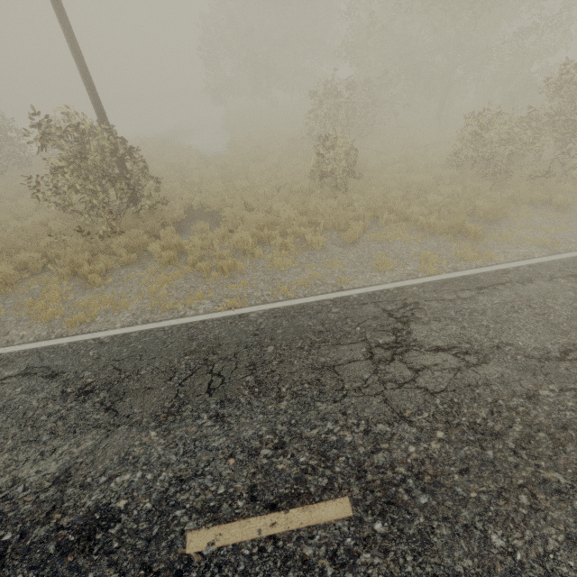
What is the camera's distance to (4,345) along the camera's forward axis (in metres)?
5.86

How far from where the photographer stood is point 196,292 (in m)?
6.59

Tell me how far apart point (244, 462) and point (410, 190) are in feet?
33.0

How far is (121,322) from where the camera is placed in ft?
20.3

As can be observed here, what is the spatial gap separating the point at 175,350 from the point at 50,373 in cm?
211

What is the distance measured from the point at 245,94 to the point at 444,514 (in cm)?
3487

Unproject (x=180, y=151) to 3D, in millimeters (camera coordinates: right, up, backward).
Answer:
(-6699, 8492, -17938)

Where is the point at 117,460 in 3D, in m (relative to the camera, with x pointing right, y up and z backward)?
(-2.20, -2.21, -3.72)

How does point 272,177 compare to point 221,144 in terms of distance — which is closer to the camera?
point 272,177

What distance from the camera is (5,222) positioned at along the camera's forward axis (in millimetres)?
10953

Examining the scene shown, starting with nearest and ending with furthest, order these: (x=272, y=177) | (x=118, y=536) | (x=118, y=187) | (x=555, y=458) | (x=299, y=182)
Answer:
(x=118, y=536)
(x=555, y=458)
(x=118, y=187)
(x=299, y=182)
(x=272, y=177)

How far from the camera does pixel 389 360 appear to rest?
15.2 ft

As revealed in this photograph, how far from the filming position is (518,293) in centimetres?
566

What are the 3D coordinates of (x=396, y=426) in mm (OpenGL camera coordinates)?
(1408, -1809, -3771)

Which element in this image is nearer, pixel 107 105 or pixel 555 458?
pixel 555 458

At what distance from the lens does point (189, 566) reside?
2859mm

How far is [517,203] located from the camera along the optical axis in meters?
9.28

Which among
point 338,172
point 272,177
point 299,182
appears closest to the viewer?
point 338,172

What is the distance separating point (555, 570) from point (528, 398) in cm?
186

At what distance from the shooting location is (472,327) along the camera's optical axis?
16.5 feet

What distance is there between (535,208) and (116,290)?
12.3 metres

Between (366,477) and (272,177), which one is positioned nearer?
(366,477)

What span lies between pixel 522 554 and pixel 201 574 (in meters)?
3.09
